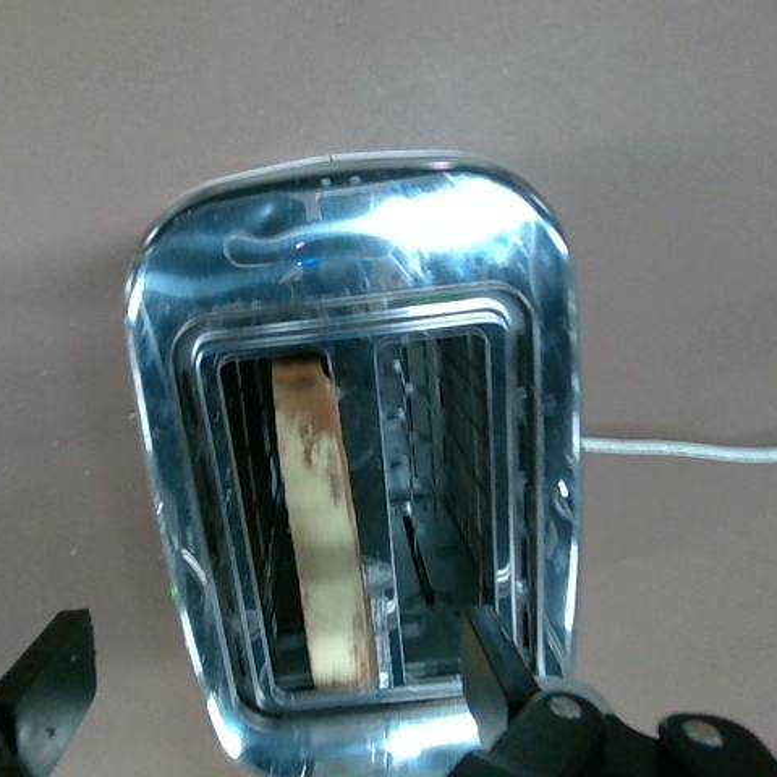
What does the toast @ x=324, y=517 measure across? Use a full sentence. The span of the toast @ x=324, y=517 from edge to edge is 22 mm.
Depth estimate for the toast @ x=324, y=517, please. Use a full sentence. The toast @ x=324, y=517 sits 217 mm from the camera.
